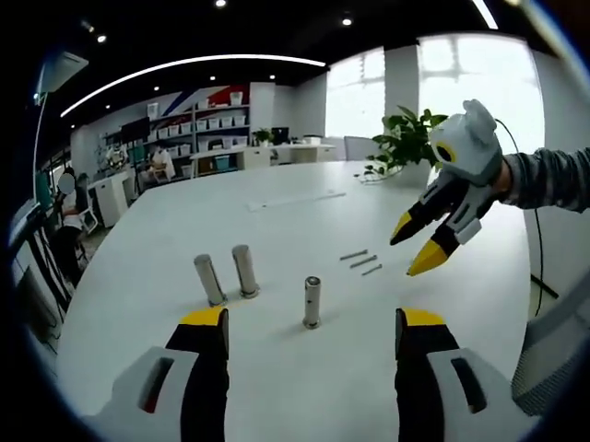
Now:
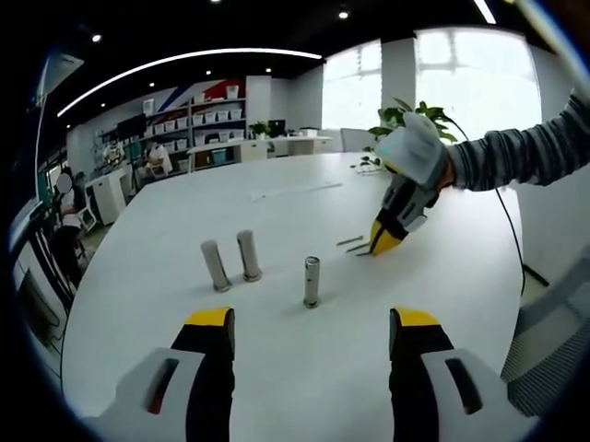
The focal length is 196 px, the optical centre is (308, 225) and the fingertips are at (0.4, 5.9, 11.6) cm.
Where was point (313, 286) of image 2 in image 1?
[314, 308]
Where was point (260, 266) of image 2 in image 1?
[257, 282]
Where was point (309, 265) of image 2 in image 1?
[309, 286]
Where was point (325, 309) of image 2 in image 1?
[326, 330]
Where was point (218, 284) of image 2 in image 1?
[213, 301]
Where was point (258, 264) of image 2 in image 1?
[255, 280]
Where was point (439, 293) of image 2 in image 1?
[445, 310]
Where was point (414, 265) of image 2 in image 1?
[420, 281]
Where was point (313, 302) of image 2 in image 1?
[314, 323]
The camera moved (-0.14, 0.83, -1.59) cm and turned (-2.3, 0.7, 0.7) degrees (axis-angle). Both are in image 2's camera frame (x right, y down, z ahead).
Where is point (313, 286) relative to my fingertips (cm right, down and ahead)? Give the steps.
In image 1: (314, 308)
Lens distortion: too large to triangulate
Depth ~ 19.2 cm
Right of the camera ~ 0.5 cm
Down from the camera ~ 6.2 cm
Offset = (right, down, depth) - fingertips = (0.5, 6.2, 19.2) - (0.4, 5.9, 11.6) = (0.1, 0.3, 7.6) cm
If I closed now, would that point be between the fingertips? no
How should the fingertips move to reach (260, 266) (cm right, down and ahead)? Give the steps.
In image 1: (257, 282)
Lens distortion: small
With the camera's turn undone = (257, 282) rotated by (2.3, -0.7, -0.7) degrees = (256, 274)
Shift in y = 274 - 266 = 8 px, too small to triangulate
Depth ~ 26.7 cm
Right of the camera ~ -6.8 cm
Down from the camera ~ 5.8 cm
Offset = (right, down, depth) - fingertips = (-6.8, 5.8, 26.7) - (0.4, 5.9, 11.6) = (-7.2, -0.1, 15.1) cm
If I closed now, would that point be between the fingertips? no
